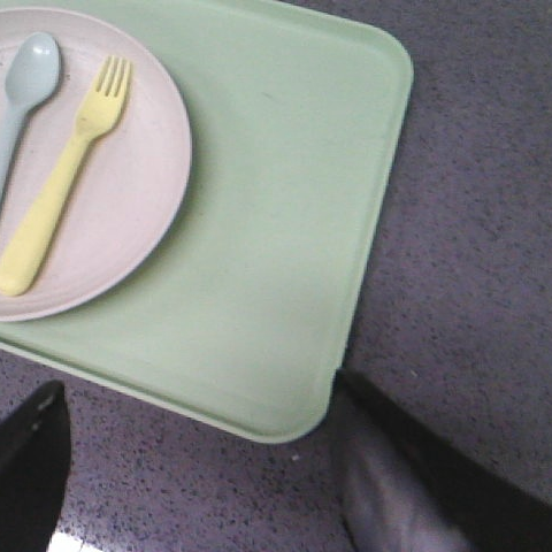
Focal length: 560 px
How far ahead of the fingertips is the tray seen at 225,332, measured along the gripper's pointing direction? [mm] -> roughly 178 mm
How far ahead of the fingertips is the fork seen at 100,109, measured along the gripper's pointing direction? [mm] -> roughly 259 mm
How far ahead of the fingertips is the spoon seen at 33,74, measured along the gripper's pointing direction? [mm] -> roughly 271 mm
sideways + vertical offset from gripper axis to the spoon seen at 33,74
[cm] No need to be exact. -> left 10 cm and up 6 cm
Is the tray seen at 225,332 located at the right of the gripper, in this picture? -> yes
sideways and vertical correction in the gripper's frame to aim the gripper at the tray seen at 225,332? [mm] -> right 12 mm and down 73 mm
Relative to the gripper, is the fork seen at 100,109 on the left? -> yes
